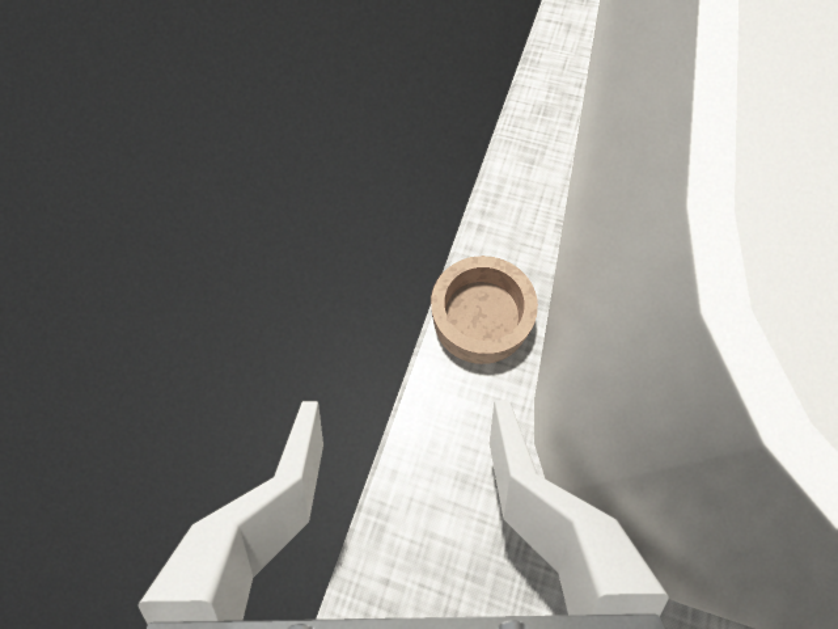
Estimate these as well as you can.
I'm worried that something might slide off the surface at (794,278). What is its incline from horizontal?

0°

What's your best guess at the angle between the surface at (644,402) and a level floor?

90°

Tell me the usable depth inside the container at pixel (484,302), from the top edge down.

10 millimeters

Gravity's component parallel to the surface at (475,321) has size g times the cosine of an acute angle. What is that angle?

90°

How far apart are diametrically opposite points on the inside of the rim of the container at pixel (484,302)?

25 millimeters

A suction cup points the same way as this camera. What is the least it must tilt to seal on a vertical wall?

68°

